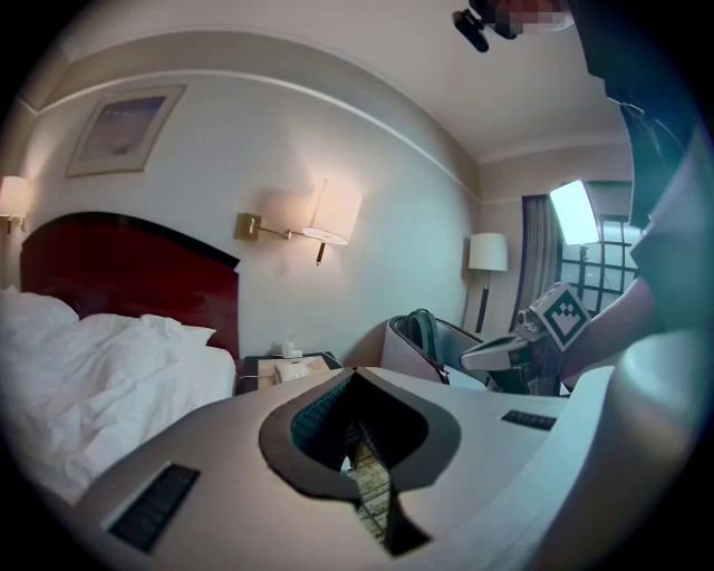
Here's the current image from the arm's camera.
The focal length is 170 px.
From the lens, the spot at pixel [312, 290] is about 960 millimeters away.
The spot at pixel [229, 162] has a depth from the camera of 646 millimeters.
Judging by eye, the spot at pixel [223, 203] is 673 millimeters from the camera.
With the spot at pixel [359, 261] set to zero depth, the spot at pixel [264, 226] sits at -298 millimeters.
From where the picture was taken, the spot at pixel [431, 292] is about 1515 millimeters away.
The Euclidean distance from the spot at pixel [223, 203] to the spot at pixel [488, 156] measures 3171 millimeters.
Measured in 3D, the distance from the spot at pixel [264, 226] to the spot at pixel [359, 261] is 597 millimeters.
